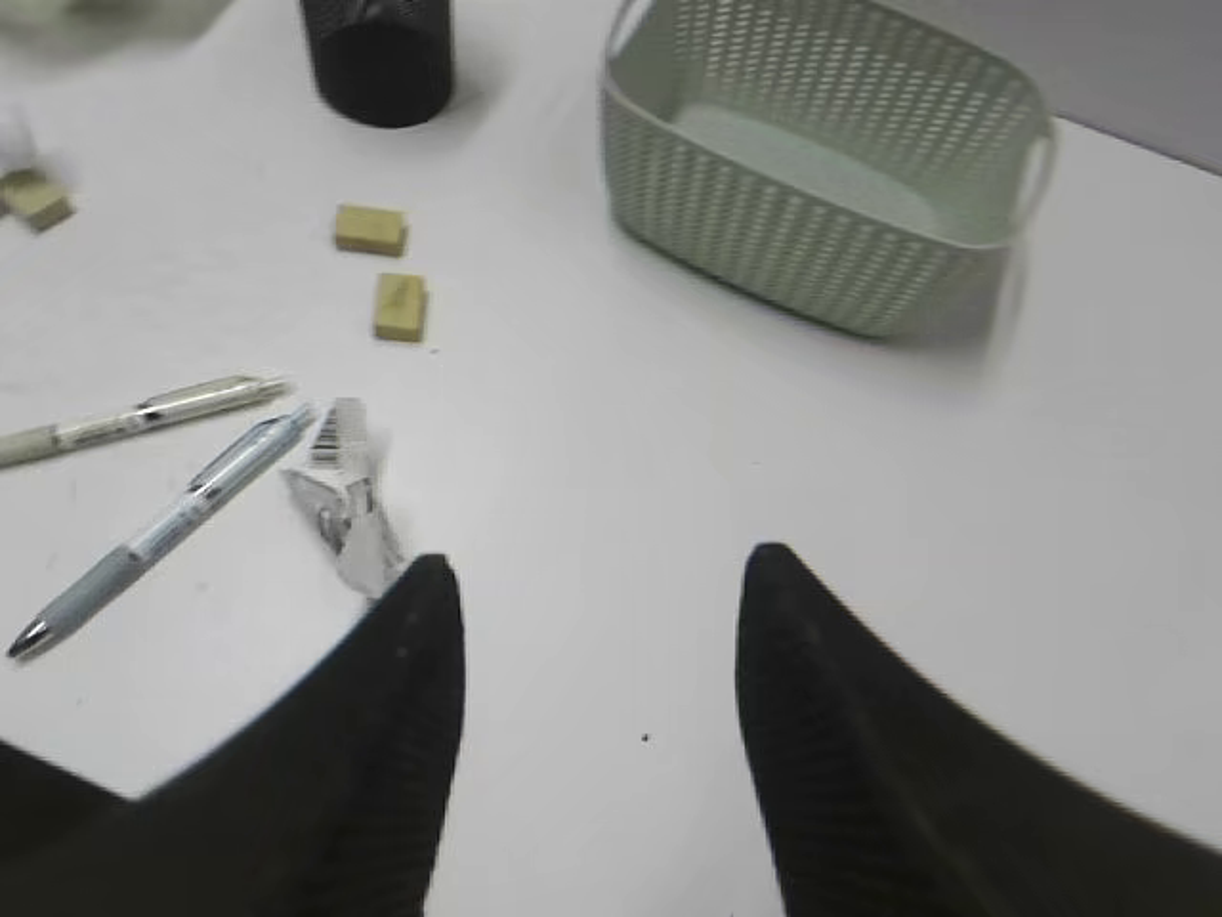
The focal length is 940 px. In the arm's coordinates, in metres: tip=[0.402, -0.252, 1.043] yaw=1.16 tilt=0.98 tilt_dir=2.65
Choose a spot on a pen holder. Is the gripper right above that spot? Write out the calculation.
Pen holder: at (379, 52)
Spot straight below the gripper: (516, 863)
Gap right in the image ≈ -0.082 m
Gap up in the image ≈ 0.363 m
Image right, in the arm's axes = (cos(yaw), sin(yaw)) = (cos(1.16), sin(1.16)) = (0.399, 0.917)
Image up, in the arm's axes = (-sin(yaw), cos(yaw)) = (-0.917, 0.399)
Move = gap right × image right + gap up × image up = -0.082 × (0.399, 0.917) + 0.363 × (-0.917, 0.399) = (-0.366, 0.070) m
New position = tip + move = (0.402, -0.252) + (-0.366, 0.070) = (0.036, -0.182) m
Length of the move = √((-0.366)² + 0.070²) = 0.373 m
Lined up (within 0.02 m)? 0.373 ≥ 0.02, so no
